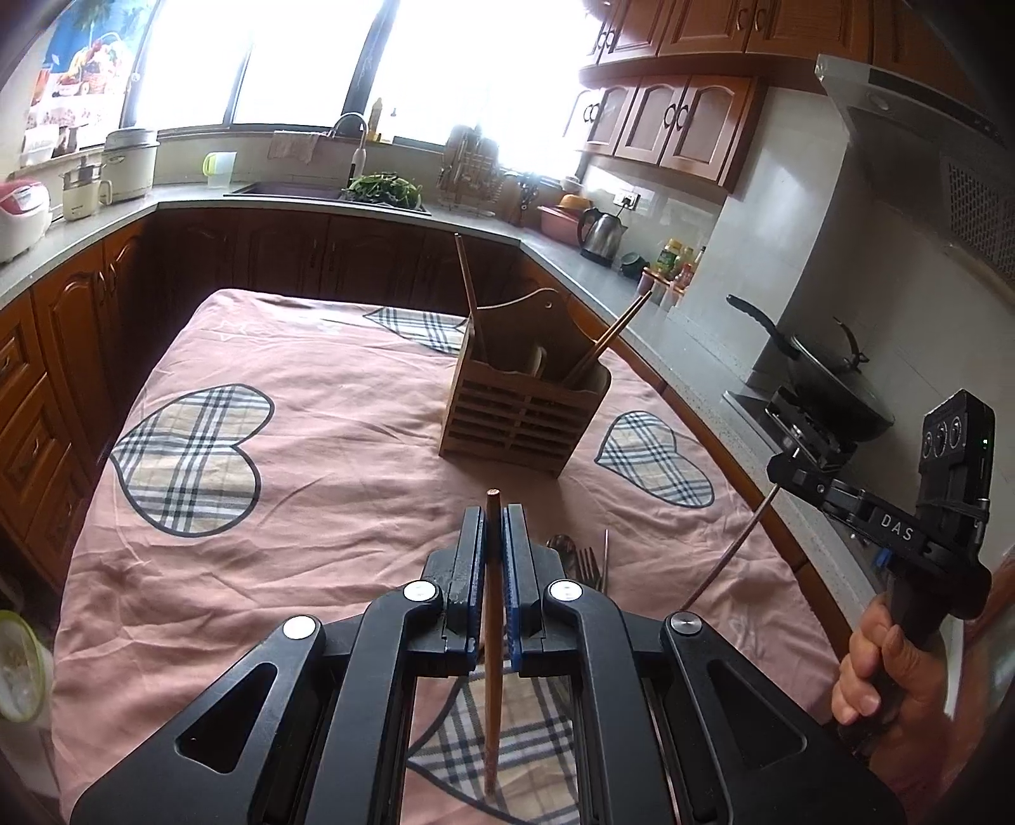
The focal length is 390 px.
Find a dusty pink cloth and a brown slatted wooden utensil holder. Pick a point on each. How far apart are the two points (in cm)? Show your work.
Dusty pink cloth: at (361, 497), depth ≈ 33.4 cm
Brown slatted wooden utensil holder: at (512, 416), depth ≈ 39.1 cm
Gap in the image plane ≈ 15.6 cm
Depth gap = 39.1 - 33.4 = 5.7 cm
Total distance = sqrt(gap in the image plane^2 + depth gap^2) = sqrt(15.6^2 + 5.7^2) = 16.6 cm
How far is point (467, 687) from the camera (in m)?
0.228
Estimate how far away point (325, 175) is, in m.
1.437
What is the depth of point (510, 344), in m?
0.408
